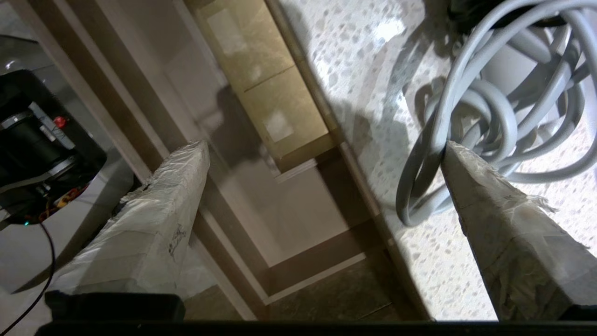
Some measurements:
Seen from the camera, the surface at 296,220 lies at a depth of 77.1 centimetres.
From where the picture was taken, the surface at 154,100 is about 64.9 centimetres away.
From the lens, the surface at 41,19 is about 48.5 centimetres away.
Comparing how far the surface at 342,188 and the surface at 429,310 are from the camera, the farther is the surface at 342,188.
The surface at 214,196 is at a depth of 72.4 centimetres.
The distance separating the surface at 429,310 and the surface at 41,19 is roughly 66.8 centimetres.
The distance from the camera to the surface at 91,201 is 82.0 centimetres.
